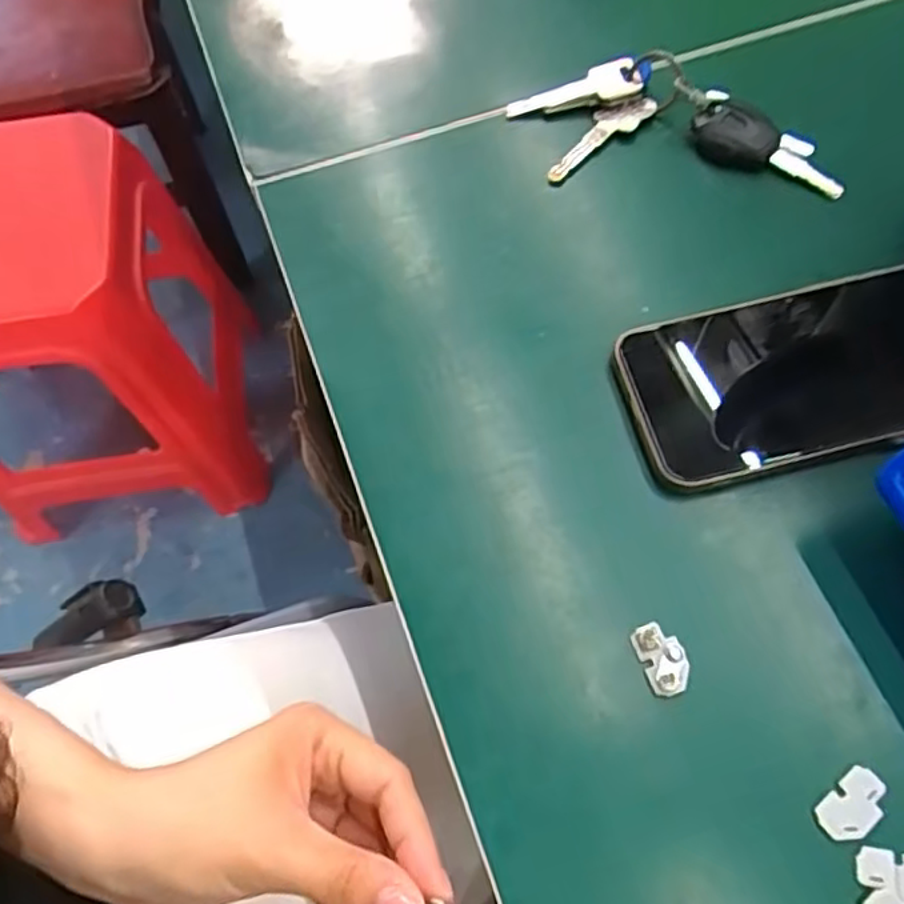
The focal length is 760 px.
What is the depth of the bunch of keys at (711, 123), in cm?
39.5
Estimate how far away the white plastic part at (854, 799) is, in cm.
26.4
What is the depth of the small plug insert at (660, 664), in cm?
28.7
